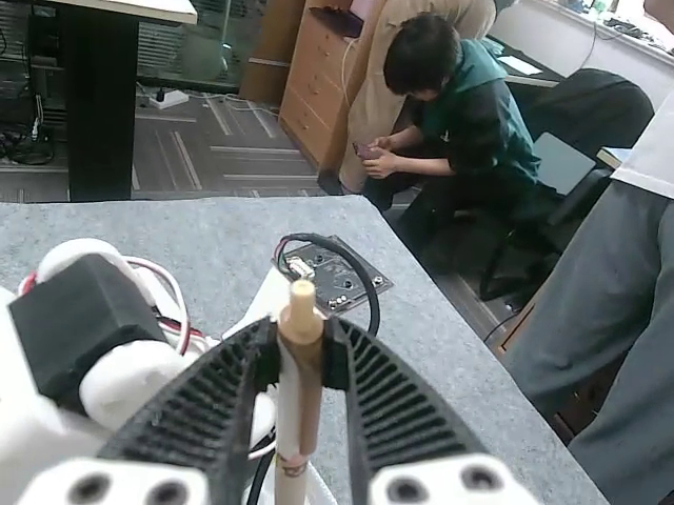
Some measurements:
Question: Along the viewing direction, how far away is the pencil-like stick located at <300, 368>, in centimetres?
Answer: 12.7 centimetres

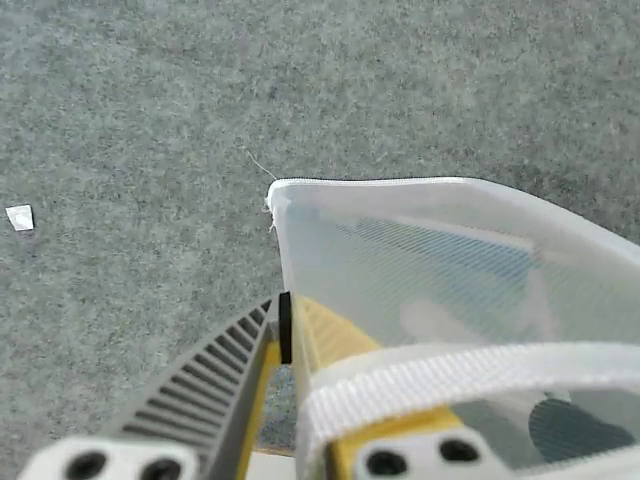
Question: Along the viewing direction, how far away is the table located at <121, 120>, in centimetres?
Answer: 27.2 centimetres

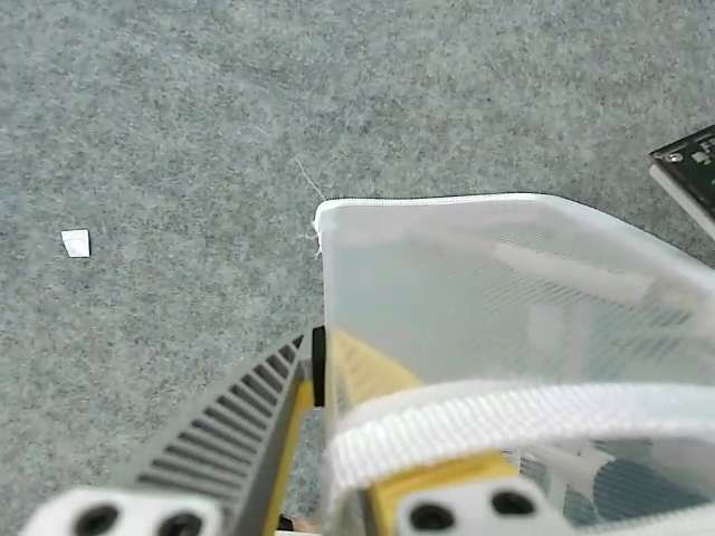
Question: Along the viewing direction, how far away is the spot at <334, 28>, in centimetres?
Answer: 26.0 centimetres

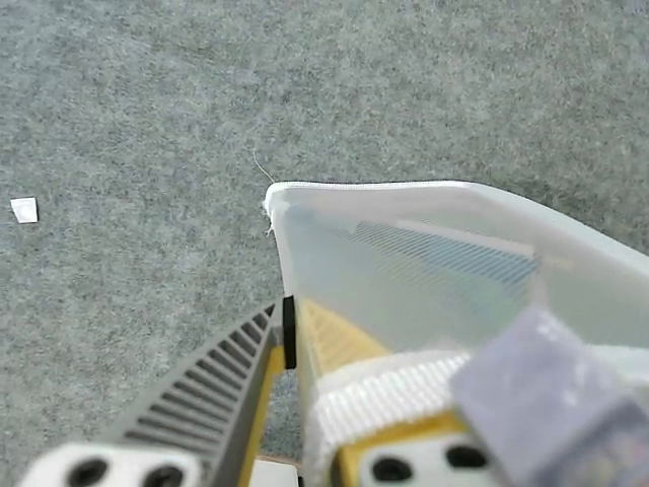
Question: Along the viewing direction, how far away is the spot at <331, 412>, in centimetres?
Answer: 8.3 centimetres

